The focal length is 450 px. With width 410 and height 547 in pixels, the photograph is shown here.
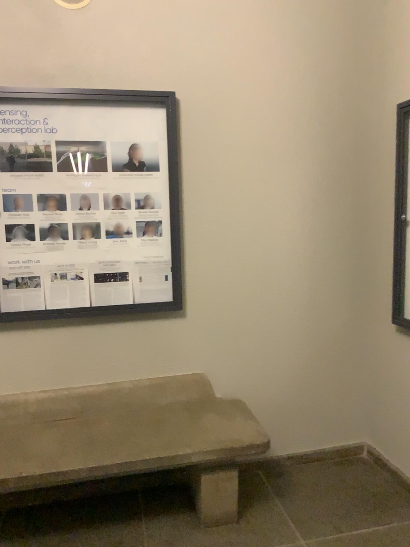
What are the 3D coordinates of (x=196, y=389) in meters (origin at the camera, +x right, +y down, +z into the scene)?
(-0.04, 0.67, 2.48)

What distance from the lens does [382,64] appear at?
242cm

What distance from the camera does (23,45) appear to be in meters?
2.17

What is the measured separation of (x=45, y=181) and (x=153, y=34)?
3.04ft

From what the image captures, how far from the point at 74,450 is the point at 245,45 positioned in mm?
2176

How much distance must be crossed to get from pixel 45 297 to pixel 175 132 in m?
1.08

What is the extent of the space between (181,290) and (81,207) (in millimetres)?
682

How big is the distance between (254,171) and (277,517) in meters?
1.76

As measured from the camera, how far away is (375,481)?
247 cm

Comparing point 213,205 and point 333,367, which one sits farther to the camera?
point 333,367

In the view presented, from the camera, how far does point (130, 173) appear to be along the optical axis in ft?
7.64

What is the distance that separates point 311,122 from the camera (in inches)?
98.7

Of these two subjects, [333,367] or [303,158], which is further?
[333,367]

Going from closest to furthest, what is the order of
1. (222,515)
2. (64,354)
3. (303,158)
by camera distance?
(222,515) → (64,354) → (303,158)

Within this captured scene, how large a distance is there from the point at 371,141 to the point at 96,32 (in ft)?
5.14

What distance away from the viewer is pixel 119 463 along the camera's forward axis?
75.5 inches

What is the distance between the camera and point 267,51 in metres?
2.41

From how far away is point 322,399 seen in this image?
8.85 ft

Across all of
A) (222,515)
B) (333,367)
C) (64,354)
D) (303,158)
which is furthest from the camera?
(333,367)

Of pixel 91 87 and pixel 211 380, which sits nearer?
pixel 91 87

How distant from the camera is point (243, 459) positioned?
2061 millimetres

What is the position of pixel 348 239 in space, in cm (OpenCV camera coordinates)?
(84, -16, 262)

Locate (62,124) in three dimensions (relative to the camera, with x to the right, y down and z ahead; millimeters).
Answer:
(-704, -711, 2240)
